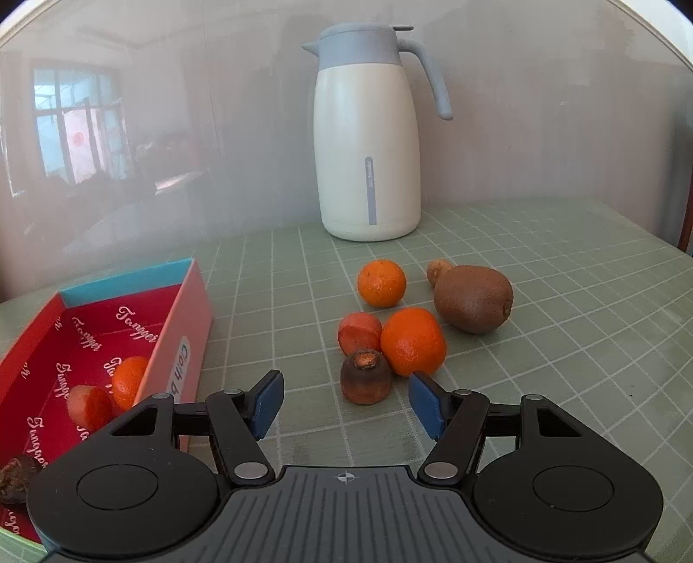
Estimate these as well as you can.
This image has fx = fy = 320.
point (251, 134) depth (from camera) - 15.3 inches
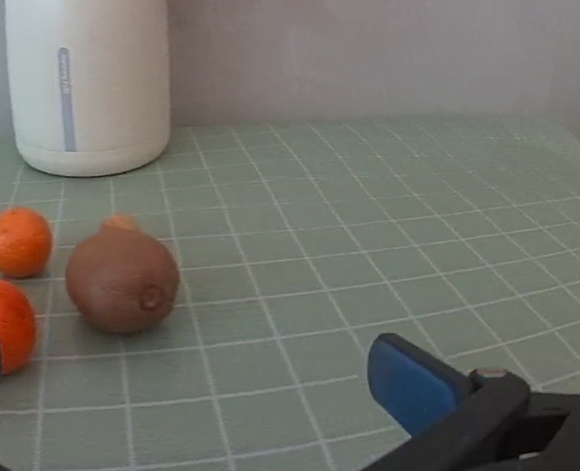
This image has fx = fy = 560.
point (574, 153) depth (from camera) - 21.0 inches
